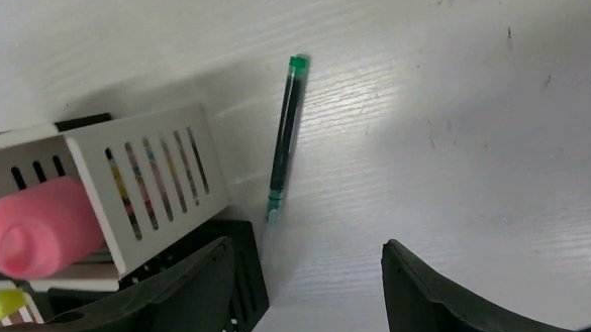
**How far is the black cup seen at (243, 265) from the end of the gripper fingers? (in mm) Reply in plain English.**
140 mm.

